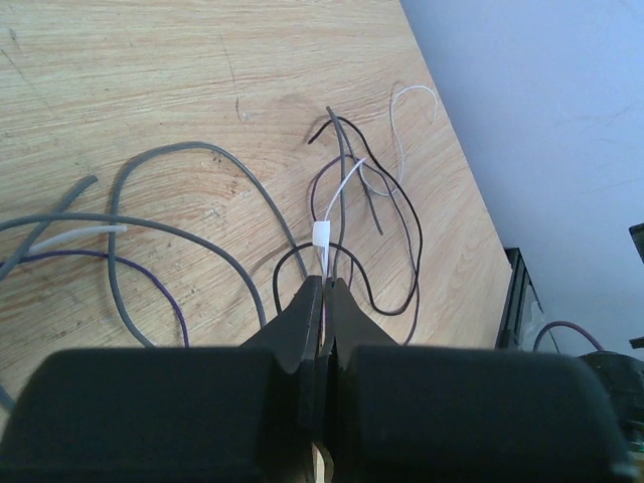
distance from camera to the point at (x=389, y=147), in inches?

About 16.3 in.

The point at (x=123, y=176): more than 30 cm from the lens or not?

No

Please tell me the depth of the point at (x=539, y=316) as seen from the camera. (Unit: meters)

Close to 0.696 m.

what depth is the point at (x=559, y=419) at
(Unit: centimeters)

About 3.0 cm from the camera.

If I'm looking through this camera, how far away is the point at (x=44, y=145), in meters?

Looks like 0.163 m.

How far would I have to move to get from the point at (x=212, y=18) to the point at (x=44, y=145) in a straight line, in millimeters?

Straight line: 149 mm.

